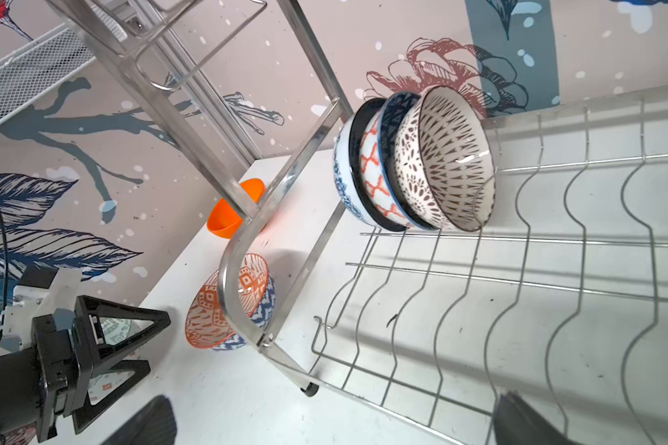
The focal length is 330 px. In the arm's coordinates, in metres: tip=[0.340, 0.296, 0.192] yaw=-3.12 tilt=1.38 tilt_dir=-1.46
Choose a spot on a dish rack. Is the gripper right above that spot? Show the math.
Dish rack: at (624, 275)
Spot straight below the gripper: below the picture
Gap right in the picture ≈ 0.161 m
Gap up in the picture ≈ 0.122 m
Picture right, in the arm's axes = (cos(yaw), sin(yaw)) = (cos(-3.12), sin(-3.12)) = (-1.000, -0.022)
Picture up, in the arm's axes = (-sin(yaw), cos(yaw)) = (0.022, -1.000)
Move = gap right × picture right + gap up × picture up = 0.161 × (-1.000, -0.022) + 0.122 × (0.022, -1.000) = (-0.158, -0.126) m
New position = tip + move = (0.340, 0.296) + (-0.158, -0.126) = (0.182, 0.170) m
Distance to move = √((-0.158)² + (-0.126)²) = 0.202 m
Lined up (within 0.02 m)? 0.202 ≥ 0.02, so no
